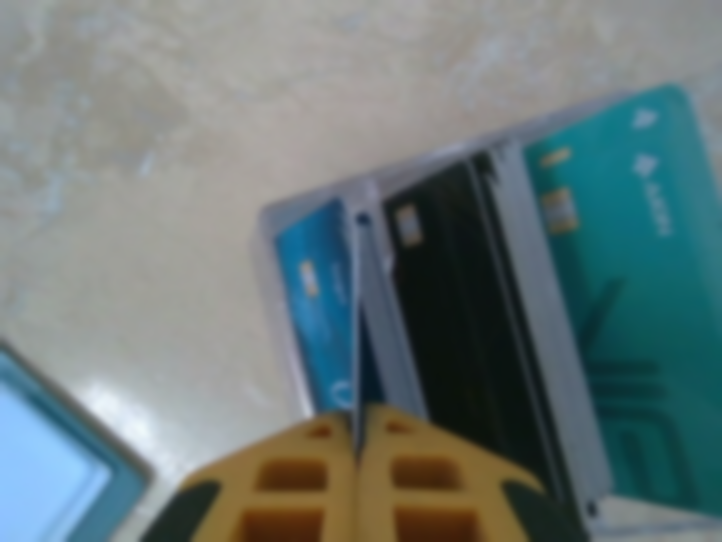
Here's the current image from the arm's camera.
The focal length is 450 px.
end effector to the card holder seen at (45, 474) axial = 0.046 m
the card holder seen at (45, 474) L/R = left
